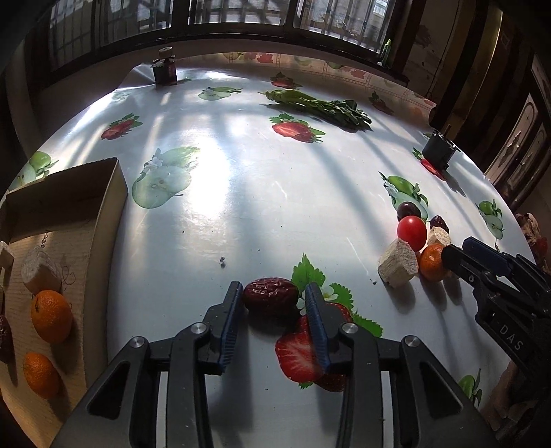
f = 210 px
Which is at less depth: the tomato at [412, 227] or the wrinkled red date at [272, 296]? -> Should be the wrinkled red date.
